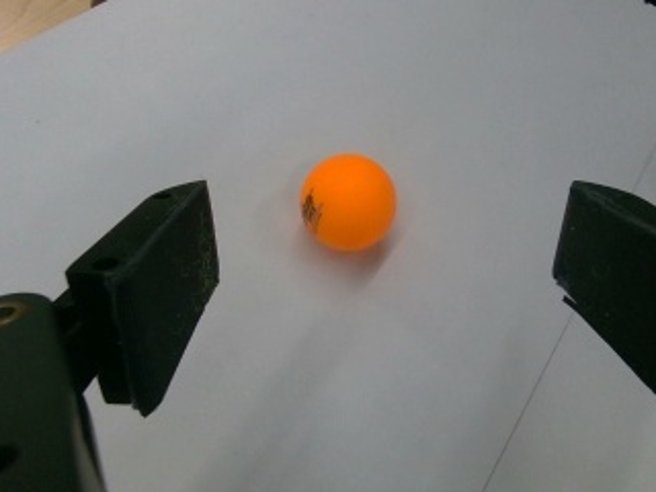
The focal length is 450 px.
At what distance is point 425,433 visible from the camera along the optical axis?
6.46 inches

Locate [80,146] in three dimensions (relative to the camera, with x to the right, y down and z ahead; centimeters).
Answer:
(-11.3, -4.6, 21.1)

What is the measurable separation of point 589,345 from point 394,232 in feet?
0.323

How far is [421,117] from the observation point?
24.0 centimetres

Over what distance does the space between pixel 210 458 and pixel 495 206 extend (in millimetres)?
166

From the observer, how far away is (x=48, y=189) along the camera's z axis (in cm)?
19.9

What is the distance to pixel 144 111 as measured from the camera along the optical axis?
0.224 meters

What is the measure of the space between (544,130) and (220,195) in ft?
0.594

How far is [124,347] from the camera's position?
7.4cm

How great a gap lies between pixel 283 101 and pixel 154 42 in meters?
0.080

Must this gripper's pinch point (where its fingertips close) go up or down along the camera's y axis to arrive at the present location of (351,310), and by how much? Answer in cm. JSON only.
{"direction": "down", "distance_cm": 3.1}

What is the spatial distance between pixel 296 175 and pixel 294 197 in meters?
0.013

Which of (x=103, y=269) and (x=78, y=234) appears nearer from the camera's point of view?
(x=103, y=269)

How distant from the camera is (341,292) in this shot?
188 millimetres

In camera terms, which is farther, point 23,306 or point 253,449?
point 253,449

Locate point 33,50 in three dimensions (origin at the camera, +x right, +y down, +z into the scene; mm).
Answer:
(-150, -100, 237)

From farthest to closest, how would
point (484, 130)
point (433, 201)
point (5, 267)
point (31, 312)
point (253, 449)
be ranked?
point (484, 130), point (433, 201), point (5, 267), point (253, 449), point (31, 312)

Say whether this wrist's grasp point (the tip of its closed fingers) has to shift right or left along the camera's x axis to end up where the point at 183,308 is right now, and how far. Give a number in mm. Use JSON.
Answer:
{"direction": "left", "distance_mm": 41}

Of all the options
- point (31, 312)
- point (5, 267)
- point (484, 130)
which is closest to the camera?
point (31, 312)

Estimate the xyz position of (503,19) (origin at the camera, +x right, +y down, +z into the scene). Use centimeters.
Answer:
(11.8, -15.2, 29.0)

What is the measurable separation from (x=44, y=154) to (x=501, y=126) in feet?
0.749

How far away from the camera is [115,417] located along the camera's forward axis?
0.523 feet

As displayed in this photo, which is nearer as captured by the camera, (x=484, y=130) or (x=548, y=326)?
(x=548, y=326)

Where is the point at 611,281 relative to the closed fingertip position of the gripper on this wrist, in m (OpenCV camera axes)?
(0.044, 0.012, -0.023)

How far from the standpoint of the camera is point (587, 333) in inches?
7.42

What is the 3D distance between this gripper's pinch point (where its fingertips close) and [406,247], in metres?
0.097

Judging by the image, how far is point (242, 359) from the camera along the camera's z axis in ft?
0.564
